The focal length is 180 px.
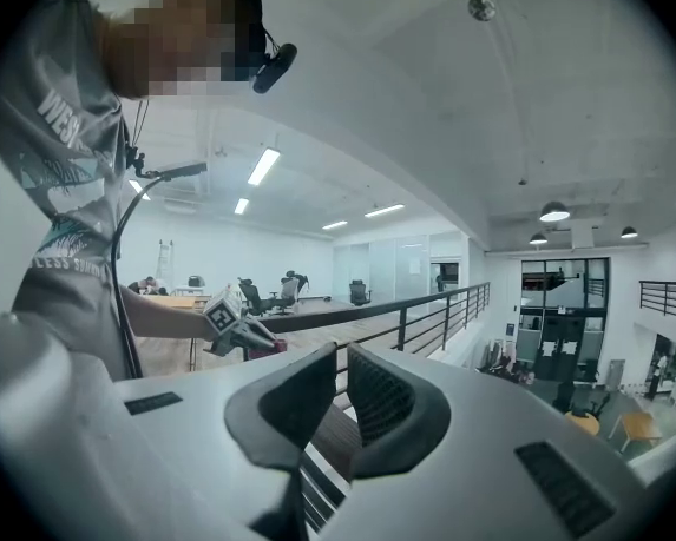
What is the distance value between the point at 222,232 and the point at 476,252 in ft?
26.42

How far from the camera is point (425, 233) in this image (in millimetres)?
4845

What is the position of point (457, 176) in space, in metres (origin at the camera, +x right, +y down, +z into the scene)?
(2.015, -1.573, 2.416)

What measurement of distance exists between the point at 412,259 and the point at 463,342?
292.3 centimetres

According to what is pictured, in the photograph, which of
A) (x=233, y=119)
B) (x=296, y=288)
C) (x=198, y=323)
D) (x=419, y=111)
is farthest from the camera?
(x=296, y=288)

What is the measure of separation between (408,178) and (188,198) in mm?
6010

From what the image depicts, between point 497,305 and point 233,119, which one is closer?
point 233,119

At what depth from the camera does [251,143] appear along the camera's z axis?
280.1cm

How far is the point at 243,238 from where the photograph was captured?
18.961 feet

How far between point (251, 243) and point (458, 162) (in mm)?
6380

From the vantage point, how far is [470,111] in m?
1.68

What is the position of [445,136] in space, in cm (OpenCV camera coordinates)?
(175.9, -218.5, 217.4)

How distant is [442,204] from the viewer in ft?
6.64

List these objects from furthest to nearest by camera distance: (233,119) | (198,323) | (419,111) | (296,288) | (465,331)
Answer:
(296,288), (465,331), (233,119), (419,111), (198,323)

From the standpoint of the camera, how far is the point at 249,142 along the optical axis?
276.1 centimetres

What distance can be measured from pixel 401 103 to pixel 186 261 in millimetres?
6573

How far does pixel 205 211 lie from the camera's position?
4831 millimetres

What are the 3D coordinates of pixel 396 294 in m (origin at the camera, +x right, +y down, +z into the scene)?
(1.816, 0.743, 5.324)

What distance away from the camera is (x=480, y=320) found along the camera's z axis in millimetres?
3758

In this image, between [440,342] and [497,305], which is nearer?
[440,342]

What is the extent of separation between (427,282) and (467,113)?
157.26 inches

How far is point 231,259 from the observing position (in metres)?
5.59
